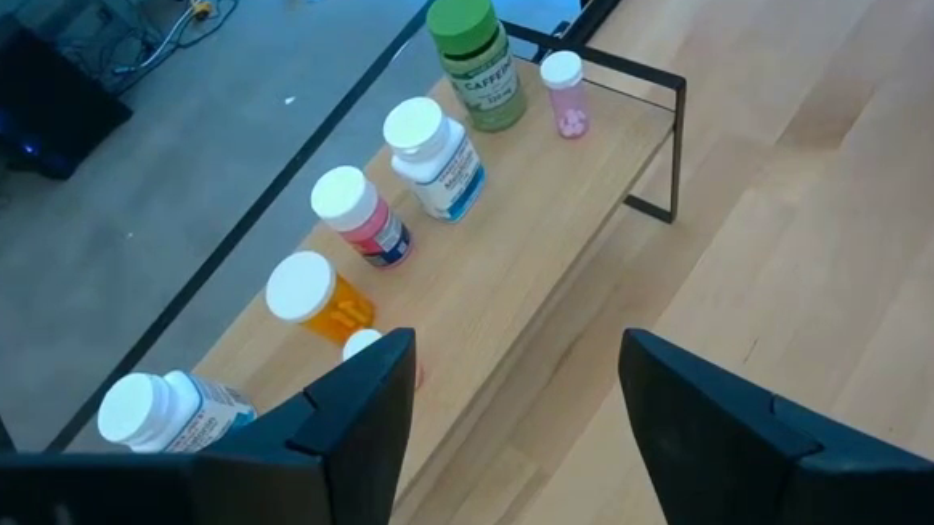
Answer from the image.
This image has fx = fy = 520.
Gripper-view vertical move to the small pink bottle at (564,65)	up
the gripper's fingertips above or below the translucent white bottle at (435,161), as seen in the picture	below
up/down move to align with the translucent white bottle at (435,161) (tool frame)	up 0.8cm
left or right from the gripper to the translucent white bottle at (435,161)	left
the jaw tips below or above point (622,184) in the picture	below
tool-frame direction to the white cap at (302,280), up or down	down
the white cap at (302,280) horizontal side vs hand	left
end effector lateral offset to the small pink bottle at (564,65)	right 5.0cm
